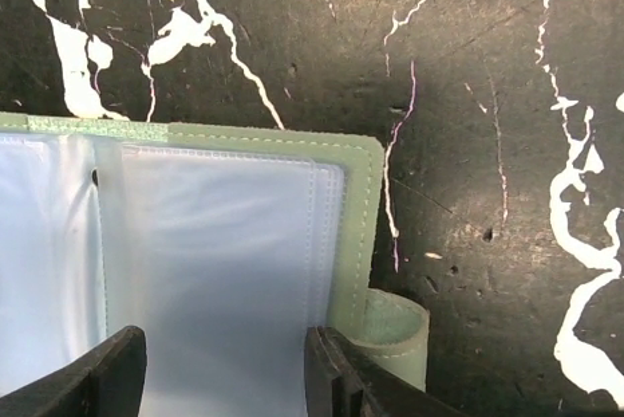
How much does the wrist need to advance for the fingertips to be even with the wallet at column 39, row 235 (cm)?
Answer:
3 cm
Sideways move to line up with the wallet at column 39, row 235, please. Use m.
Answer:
0.06 m left
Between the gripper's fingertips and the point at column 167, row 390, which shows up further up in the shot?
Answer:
the gripper's fingertips
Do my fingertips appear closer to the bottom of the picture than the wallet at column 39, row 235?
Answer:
yes
